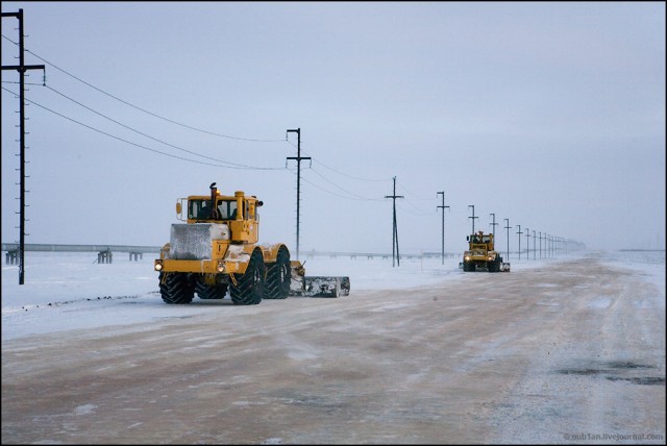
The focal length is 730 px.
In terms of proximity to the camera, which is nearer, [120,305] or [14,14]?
[120,305]

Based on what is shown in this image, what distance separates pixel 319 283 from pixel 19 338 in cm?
1433

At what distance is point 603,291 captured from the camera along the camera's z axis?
2959 centimetres

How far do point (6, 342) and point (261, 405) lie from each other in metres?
7.34

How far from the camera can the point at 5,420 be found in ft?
23.9

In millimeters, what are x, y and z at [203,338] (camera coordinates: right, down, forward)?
(-2564, 2276, 14492)

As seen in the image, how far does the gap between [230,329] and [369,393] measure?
24.8 feet

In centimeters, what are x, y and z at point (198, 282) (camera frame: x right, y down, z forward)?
(-480, 213, 2608)

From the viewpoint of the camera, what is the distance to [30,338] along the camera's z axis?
14.3 meters

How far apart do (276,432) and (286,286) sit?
763 inches

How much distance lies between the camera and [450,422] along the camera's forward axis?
7.42 metres

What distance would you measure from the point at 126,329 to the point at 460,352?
7.47 m

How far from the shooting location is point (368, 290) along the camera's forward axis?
1233 inches

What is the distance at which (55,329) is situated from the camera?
15750 mm

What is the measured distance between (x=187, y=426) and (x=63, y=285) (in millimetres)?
24984

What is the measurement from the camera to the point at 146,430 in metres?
7.02

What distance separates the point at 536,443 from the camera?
6625 millimetres

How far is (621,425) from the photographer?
23.8 feet

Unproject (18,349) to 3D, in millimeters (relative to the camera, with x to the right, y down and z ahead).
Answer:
(-5400, 2169, 12562)

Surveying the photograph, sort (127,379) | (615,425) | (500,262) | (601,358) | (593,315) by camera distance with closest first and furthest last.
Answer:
(615,425)
(127,379)
(601,358)
(593,315)
(500,262)

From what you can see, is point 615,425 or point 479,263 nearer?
point 615,425

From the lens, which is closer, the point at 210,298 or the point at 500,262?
the point at 210,298

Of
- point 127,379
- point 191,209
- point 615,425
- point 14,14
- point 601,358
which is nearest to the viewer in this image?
point 615,425
